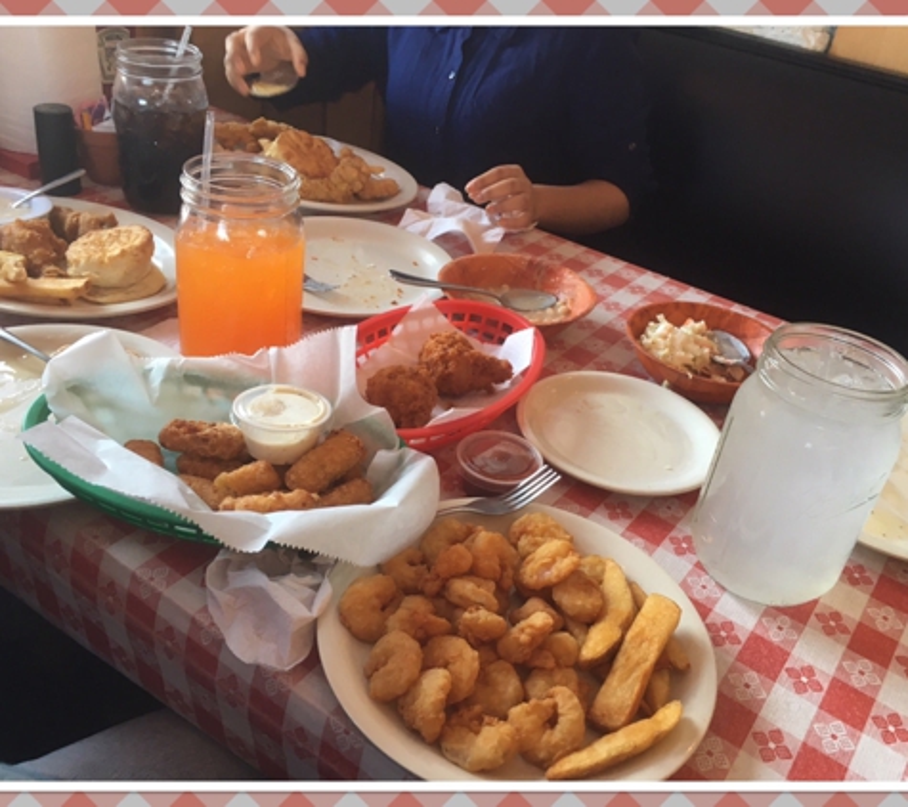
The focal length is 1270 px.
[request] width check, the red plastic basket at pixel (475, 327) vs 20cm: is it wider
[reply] no
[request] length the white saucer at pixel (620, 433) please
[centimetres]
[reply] It's about 15cm long.
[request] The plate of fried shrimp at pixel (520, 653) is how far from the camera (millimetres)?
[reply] Roughly 726mm.
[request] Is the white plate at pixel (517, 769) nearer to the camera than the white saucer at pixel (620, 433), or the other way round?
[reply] Going with the white plate.
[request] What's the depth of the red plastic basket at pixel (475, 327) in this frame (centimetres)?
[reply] It's 104cm away.
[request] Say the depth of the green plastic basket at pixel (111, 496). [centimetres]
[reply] Roughly 74cm.
